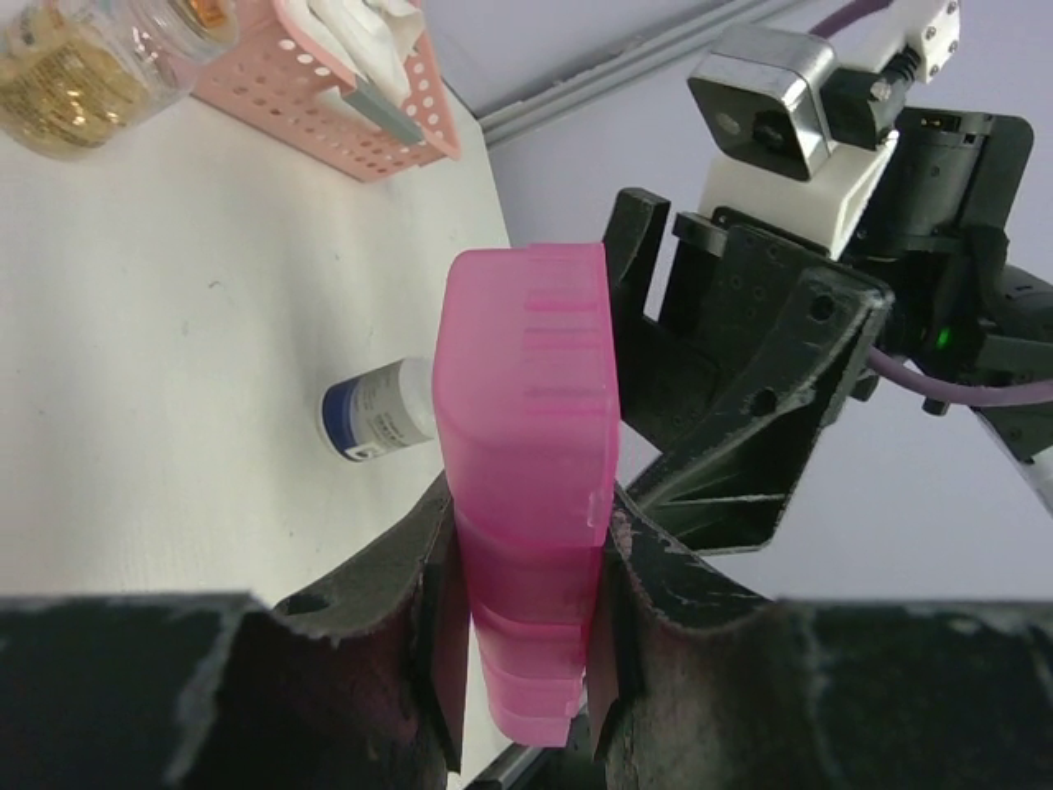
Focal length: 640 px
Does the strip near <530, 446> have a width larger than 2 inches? no
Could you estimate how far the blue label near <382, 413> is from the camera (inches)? 14.2 inches
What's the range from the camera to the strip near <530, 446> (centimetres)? 8.2 centimetres
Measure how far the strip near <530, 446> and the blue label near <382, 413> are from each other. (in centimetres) 29.2 centimetres
